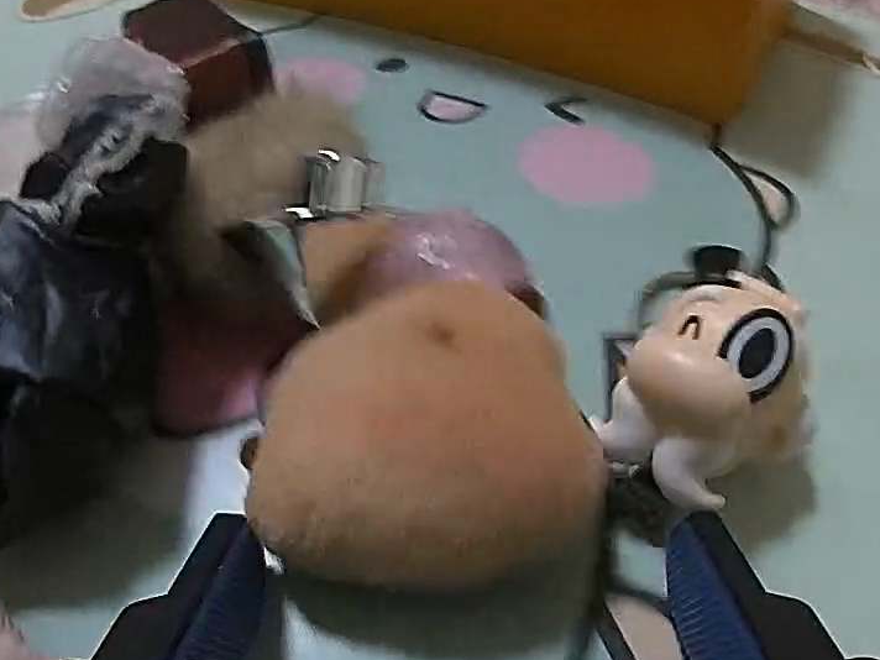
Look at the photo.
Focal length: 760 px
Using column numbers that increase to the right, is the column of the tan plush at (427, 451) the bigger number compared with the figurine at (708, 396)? No
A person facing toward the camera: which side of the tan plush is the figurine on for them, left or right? Left
